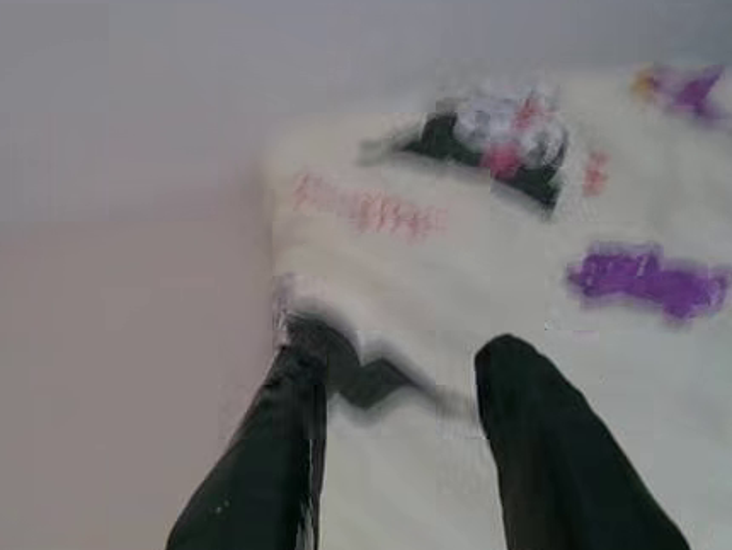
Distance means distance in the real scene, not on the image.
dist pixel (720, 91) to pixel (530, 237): 379 mm
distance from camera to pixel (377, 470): 344 mm
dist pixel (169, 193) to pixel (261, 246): 192 mm
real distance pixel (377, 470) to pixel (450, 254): 249 mm
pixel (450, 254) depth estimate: 557 mm
